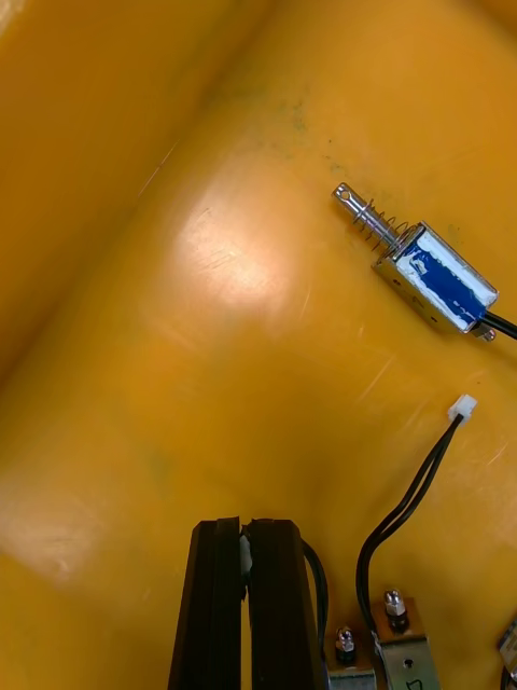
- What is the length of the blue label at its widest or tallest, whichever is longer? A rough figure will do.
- 1 inch
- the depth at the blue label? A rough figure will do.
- 4 inches
